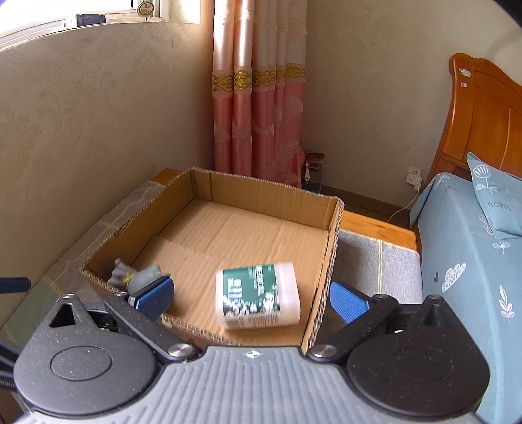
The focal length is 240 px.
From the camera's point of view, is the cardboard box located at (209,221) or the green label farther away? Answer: the cardboard box
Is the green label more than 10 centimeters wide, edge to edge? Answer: no
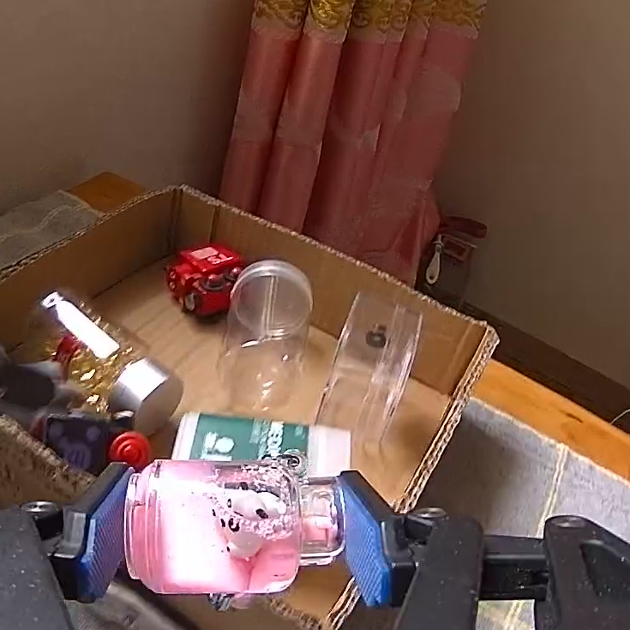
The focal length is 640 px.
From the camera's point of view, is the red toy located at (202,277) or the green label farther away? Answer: the red toy
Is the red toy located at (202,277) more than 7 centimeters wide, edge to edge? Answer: no
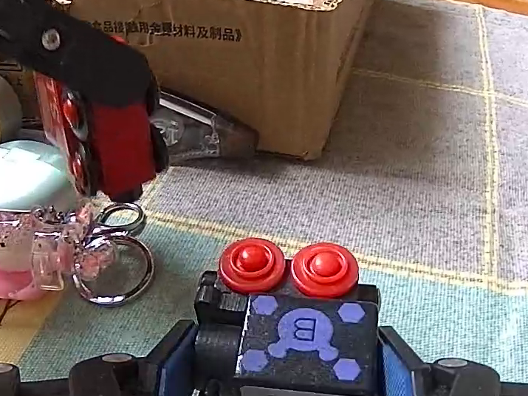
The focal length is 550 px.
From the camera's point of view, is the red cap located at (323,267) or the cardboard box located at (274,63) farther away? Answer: the cardboard box
